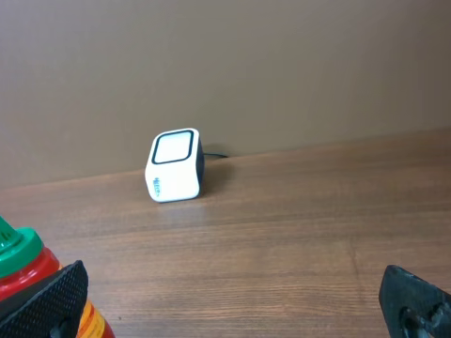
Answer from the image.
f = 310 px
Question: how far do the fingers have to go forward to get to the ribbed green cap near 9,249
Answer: 3.0 inches

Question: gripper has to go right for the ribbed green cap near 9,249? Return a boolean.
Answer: false

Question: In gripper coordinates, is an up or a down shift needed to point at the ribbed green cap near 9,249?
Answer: down

